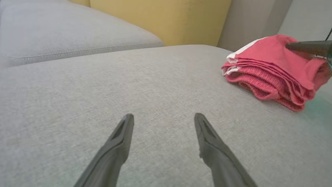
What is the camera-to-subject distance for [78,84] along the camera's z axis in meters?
0.207

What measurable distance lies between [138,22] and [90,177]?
0.938 metres

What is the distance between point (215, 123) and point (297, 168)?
0.096 meters

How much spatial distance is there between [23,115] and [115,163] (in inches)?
5.69

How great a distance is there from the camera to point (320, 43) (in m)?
0.260

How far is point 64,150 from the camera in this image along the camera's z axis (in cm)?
12.3

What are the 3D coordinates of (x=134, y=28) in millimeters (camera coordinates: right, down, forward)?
(-139, -285, 698)

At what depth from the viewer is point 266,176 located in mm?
139

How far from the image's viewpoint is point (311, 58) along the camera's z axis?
0.279 m

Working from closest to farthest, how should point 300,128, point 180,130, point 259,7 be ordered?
1. point 180,130
2. point 300,128
3. point 259,7

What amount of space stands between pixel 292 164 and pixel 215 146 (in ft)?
0.479

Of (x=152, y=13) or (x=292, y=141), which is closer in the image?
(x=292, y=141)

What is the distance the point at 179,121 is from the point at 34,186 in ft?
0.452

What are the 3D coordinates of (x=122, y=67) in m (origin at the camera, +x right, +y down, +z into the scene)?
(-0.076, -0.043, 0.269)

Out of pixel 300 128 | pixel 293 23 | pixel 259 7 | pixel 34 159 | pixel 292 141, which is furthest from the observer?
pixel 293 23

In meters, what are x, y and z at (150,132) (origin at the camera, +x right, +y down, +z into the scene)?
(-0.016, 0.040, 0.153)

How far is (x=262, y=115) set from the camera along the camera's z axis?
0.214 meters

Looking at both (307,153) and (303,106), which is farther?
(303,106)

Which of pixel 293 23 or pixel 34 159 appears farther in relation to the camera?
pixel 293 23

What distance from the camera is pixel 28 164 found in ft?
0.355

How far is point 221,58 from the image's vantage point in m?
0.400

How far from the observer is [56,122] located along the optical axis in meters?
0.146

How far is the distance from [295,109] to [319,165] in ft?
0.319
